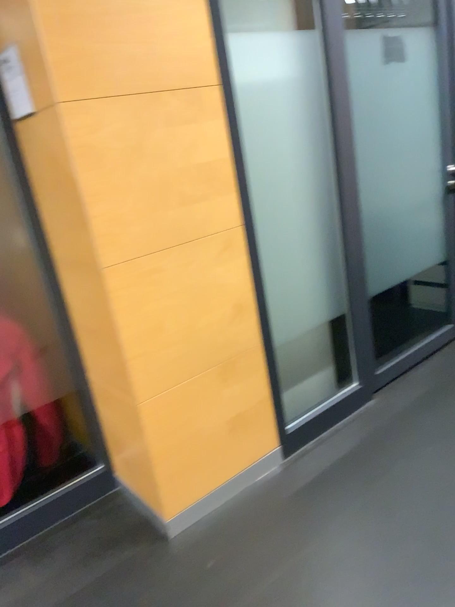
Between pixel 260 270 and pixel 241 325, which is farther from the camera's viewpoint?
pixel 260 270

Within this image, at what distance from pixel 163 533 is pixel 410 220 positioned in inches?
77.6

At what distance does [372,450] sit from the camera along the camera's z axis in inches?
87.8

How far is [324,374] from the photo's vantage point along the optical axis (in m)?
2.68

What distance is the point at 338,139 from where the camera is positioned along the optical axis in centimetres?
221

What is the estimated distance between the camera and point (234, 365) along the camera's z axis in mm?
2029

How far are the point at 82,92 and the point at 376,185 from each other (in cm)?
154

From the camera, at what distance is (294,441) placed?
7.64ft

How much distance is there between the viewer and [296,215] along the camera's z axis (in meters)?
2.25

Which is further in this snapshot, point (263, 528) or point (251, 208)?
point (251, 208)

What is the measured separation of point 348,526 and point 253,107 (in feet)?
5.43

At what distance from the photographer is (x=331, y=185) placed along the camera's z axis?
2.27 m

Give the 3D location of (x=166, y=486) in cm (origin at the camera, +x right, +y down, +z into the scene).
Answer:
(-23, 71, 190)

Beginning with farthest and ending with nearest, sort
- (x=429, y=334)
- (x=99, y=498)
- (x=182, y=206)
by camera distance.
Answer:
(x=429, y=334), (x=99, y=498), (x=182, y=206)

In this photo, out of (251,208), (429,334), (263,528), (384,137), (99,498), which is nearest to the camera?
(263,528)

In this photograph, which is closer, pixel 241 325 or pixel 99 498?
pixel 241 325

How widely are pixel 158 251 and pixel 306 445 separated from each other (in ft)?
3.95

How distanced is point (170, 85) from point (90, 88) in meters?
0.29

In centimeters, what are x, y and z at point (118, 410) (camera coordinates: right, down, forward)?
(-41, 43, 191)

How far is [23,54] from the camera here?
151 cm

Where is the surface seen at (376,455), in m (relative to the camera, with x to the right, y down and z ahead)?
(0.65, 0.68, 2.19)

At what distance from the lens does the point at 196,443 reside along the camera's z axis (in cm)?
197

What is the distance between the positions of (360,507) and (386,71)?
1967 millimetres
